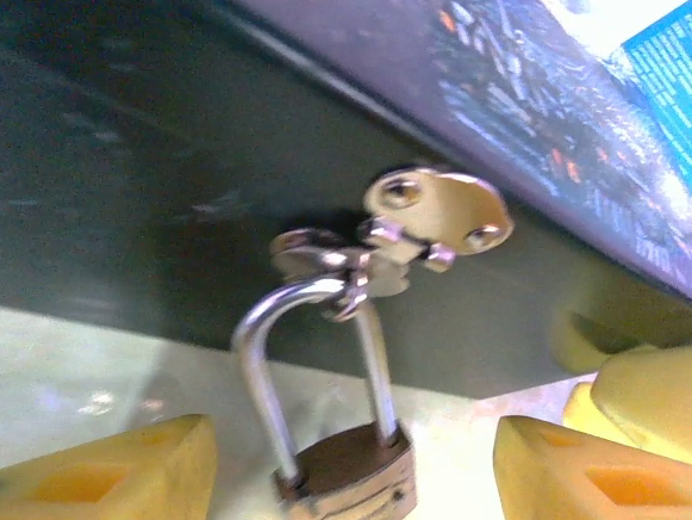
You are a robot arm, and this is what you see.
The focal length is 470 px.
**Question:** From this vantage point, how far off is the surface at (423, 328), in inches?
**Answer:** Approx. 4.1 in.

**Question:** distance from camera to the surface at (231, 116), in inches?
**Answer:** Approx. 2.0 in.

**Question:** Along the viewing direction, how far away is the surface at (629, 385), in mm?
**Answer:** Approx. 113 mm.

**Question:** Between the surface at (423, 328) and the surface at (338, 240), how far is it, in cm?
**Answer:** Approx. 4.3 cm.

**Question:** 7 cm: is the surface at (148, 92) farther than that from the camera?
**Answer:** No.

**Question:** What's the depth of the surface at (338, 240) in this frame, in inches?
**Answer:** Approx. 2.8 in.

